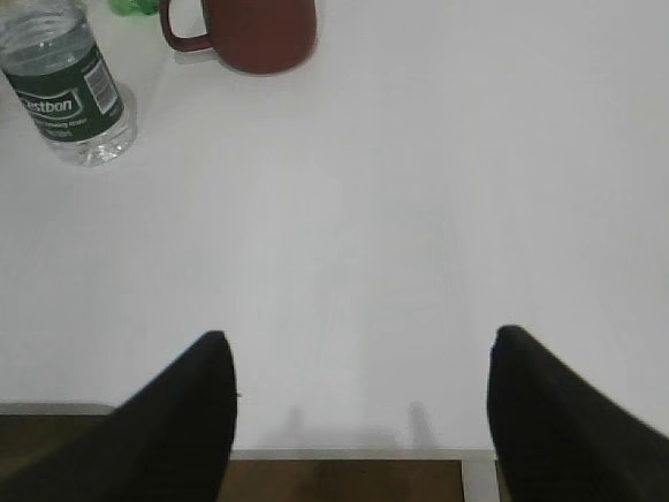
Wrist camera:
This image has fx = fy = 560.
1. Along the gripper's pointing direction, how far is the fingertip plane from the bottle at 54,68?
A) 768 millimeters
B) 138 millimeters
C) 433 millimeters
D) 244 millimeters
D)
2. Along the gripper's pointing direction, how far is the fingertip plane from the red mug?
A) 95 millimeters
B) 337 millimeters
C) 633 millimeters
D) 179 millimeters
B)
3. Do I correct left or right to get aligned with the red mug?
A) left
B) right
A)
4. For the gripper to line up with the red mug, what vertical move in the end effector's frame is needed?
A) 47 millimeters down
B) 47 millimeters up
B)
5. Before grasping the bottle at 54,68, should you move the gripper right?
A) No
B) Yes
A)
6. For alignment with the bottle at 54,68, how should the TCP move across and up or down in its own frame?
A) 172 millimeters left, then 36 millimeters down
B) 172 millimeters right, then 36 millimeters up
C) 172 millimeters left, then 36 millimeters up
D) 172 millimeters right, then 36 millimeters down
C)
